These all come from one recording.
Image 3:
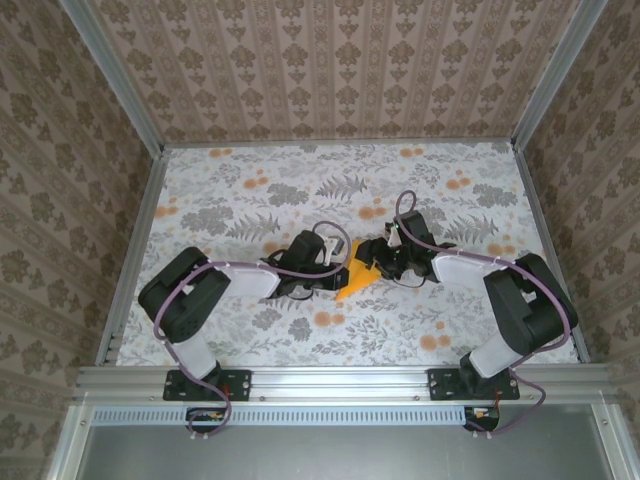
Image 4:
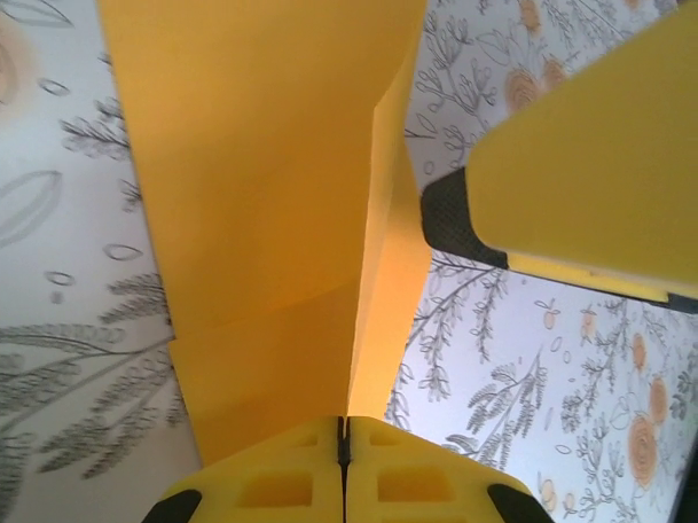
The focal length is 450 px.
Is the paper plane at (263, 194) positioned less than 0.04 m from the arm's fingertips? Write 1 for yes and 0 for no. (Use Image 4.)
0

